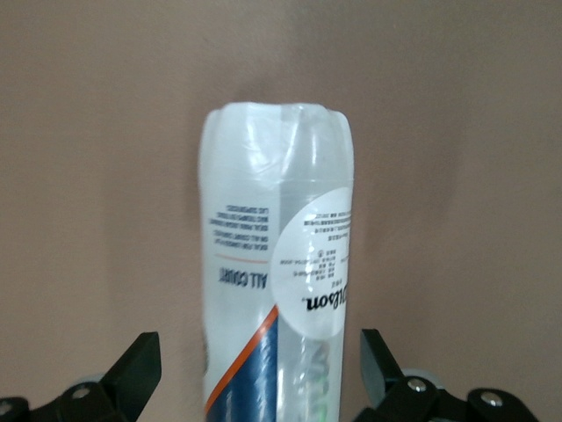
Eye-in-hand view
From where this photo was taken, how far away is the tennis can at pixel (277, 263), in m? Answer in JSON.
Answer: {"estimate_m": 0.138}
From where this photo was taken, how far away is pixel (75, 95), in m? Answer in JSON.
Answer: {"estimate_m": 0.203}
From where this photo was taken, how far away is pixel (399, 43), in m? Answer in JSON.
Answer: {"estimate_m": 0.193}
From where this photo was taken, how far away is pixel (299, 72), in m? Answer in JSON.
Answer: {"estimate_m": 0.198}
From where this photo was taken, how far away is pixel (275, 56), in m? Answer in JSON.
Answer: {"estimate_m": 0.197}
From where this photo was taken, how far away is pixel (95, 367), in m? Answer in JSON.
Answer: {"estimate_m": 0.230}
